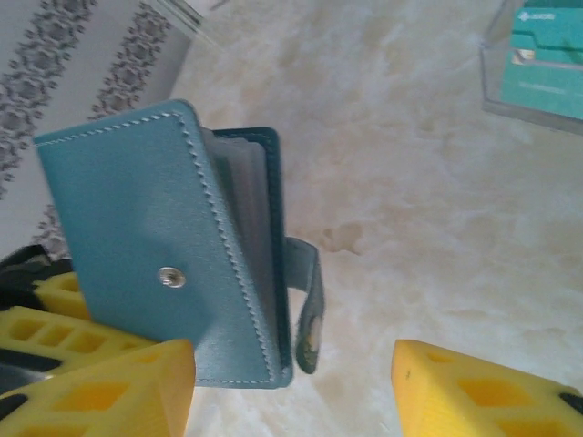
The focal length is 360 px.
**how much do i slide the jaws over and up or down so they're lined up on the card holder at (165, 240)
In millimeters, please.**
left: 40; up: 18

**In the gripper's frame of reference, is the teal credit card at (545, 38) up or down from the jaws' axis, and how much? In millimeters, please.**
up: 79

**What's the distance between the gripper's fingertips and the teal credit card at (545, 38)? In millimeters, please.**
223

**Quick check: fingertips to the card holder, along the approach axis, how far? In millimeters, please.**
30

